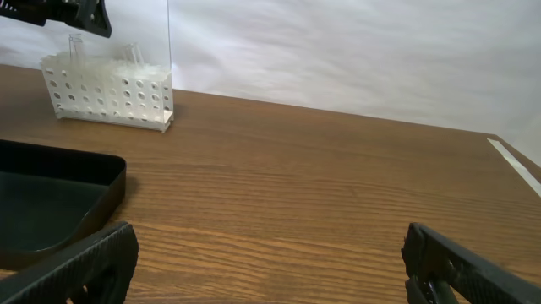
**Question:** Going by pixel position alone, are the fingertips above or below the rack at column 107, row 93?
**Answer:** below

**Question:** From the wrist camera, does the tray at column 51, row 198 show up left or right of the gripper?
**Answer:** left

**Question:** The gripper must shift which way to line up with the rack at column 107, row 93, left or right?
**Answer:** left

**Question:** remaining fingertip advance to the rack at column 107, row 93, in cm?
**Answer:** 32.3 centimetres

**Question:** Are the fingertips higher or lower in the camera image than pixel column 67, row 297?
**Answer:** higher

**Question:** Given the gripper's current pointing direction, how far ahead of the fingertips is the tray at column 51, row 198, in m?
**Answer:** 0.144 metres

